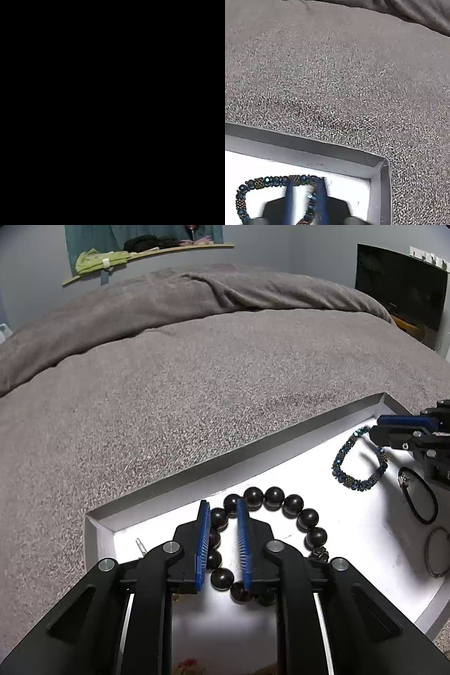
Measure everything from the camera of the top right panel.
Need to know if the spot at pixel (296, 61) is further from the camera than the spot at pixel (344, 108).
yes
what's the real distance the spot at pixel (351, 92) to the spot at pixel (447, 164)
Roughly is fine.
approx. 13cm
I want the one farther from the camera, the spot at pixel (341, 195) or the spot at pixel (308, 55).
the spot at pixel (308, 55)
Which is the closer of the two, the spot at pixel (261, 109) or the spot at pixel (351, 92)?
the spot at pixel (261, 109)
